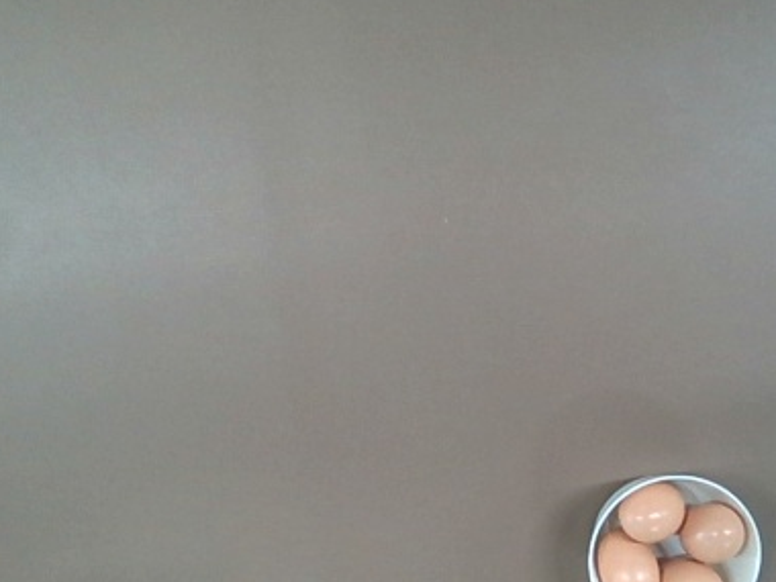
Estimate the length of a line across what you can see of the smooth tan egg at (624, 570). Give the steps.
Real span ≈ 4.2 cm
Edges: (597, 570), (658, 570)
Span in pixels = 658 − 597 = 61 px
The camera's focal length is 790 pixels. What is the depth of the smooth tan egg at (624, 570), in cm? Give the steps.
Distance from the camera = focal length × real span / span in pixels = 790 × 4.2 / 61 = 54.4 cm
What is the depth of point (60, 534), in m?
0.591
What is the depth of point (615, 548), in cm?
54.9
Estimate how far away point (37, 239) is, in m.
0.560
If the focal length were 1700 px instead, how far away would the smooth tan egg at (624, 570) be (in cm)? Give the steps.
Distance from the camera = focal length × real span / span in pixels = 1700 × 4.2 / 61 = 117.0 cm
